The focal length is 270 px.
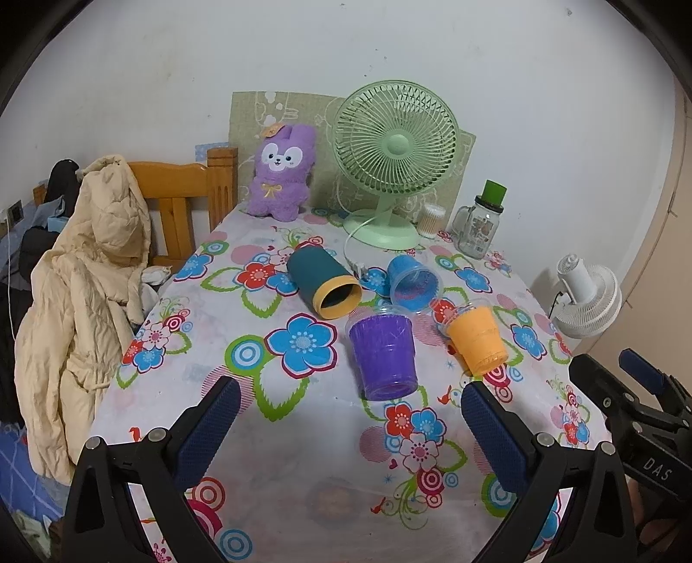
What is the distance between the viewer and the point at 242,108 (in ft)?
1.529

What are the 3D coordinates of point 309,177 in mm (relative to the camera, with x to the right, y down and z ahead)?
(-97, -305, 597)

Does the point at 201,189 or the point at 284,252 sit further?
the point at 201,189

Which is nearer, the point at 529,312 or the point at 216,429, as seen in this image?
the point at 216,429

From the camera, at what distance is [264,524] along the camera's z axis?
0.493 ft

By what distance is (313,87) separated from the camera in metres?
0.452

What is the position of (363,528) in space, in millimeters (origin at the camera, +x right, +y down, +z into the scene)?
(13, 188, 162)

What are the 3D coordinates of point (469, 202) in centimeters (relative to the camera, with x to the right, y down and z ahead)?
(33.2, -27.4, 64.0)

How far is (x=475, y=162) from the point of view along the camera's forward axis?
0.568 meters

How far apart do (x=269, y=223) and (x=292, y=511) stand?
1.699 feet

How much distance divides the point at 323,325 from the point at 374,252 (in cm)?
23.2

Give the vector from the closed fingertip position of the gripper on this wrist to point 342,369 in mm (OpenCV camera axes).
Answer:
(-6, 41, 160)

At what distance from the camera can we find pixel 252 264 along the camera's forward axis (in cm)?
41.2

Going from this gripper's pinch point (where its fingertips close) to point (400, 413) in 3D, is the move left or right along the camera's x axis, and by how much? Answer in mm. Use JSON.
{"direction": "right", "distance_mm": 54}

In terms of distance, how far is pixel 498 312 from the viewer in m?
0.433

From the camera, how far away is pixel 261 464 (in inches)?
7.56

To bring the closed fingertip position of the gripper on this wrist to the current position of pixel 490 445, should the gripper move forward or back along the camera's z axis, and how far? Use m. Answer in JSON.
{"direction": "back", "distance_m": 0.053}

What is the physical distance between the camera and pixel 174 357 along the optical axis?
253mm

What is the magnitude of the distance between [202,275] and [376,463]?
354 mm

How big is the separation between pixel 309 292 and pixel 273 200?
298mm

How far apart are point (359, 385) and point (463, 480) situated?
6.02 inches

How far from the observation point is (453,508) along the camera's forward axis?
0.178 meters

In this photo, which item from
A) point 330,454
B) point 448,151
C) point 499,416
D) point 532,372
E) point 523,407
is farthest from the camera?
point 448,151

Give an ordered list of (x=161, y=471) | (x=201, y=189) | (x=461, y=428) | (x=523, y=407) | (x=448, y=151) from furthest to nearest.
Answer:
(x=201, y=189) → (x=448, y=151) → (x=523, y=407) → (x=461, y=428) → (x=161, y=471)

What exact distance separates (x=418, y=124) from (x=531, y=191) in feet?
1.660

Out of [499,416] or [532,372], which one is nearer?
[499,416]

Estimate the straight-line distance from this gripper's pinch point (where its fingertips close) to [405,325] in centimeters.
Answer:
14.7
